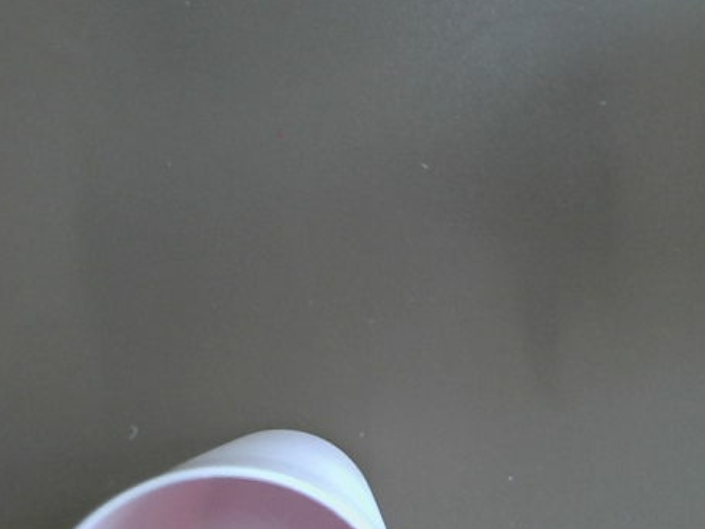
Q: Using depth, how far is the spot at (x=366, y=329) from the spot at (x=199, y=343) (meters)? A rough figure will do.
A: 0.05 m
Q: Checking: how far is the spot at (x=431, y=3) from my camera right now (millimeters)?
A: 221 mm
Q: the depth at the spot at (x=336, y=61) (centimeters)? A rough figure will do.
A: 22 cm
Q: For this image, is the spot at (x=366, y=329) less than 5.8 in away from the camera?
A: No
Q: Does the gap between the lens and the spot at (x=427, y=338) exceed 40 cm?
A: No
